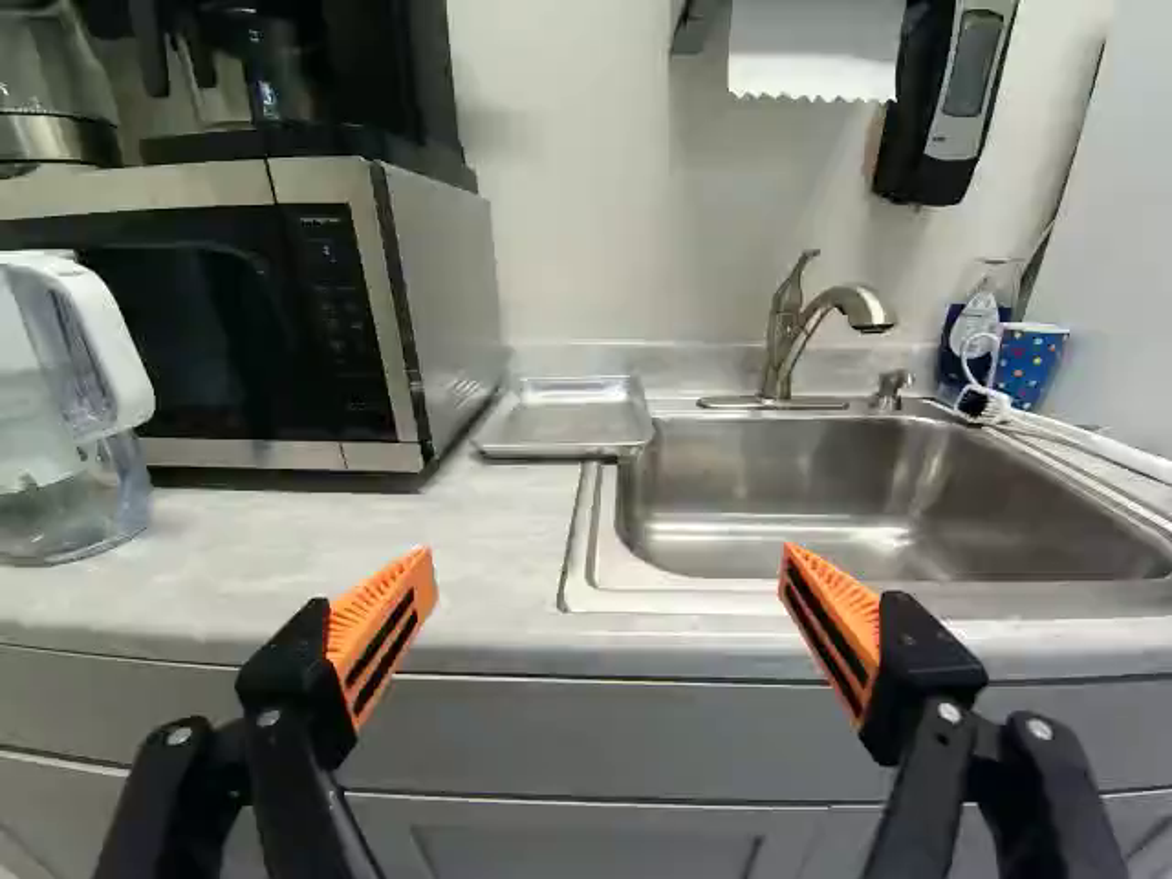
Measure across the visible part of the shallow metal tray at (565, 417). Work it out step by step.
Real size ≈ 23.9 cm
Opposite edges: (487, 419), (648, 416)
Apparent size = √((648 - 487)² + (419 - 416)²) = 161 px
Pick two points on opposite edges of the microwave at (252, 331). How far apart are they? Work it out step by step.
Real size ≈ 30.0 cm
Opposite edges: (252, 160), (252, 467)
Apparent size = 467 - 160 = 307 px
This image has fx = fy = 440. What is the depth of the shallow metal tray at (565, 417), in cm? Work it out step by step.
Distance from the camera = focal length × real size / apparent size = 440 × 23.9 / 161 = 65.3 cm
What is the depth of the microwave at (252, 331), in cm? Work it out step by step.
Distance from the camera = focal length × real size / apparent size = 440 × 30.0 / 307 = 43.0 cm
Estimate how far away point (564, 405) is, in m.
0.78
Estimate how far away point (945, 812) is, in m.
0.08
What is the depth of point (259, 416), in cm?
45.4
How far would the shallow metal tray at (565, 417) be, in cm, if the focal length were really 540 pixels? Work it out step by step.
Distance from the camera = focal length × real size / apparent size = 540 × 23.9 / 161 = 80.2 cm
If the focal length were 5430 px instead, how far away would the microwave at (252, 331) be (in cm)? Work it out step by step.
Distance from the camera = focal length × real size / apparent size = 5430 × 30.0 / 307 = 530.6 cm
